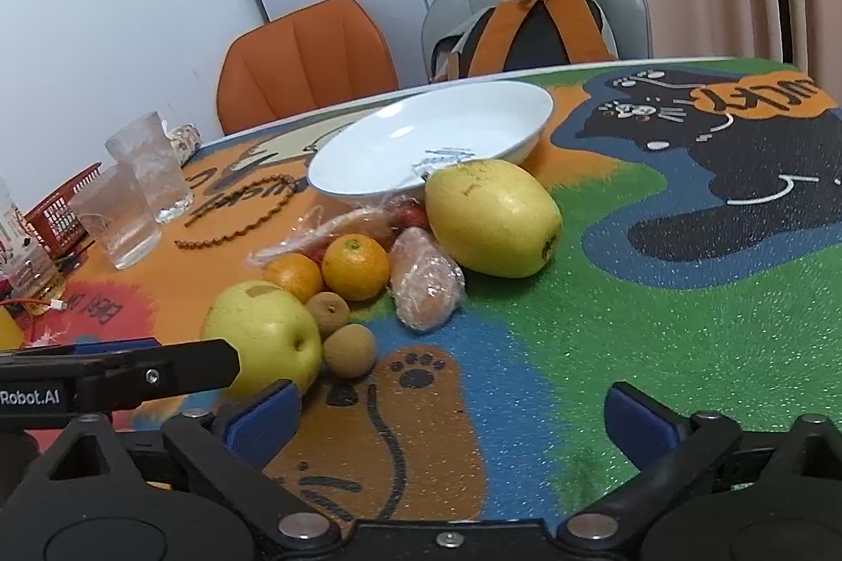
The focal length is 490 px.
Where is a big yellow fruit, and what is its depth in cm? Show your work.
Position in the image: (495, 219)
Edges: (429, 219), (562, 219)
Span in the image = 562 − 429 = 133 px
Real span ≈ 7.1 cm
Depth = focal length × real span / span in the image = 490 × 7.1 / 133 = 26.2 cm
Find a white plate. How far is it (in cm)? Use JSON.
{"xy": [415, 136], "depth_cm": 45.2}
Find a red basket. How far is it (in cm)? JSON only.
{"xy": [53, 219], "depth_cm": 57.4}
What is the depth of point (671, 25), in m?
1.34
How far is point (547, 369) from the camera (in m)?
0.21
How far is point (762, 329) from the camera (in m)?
0.19
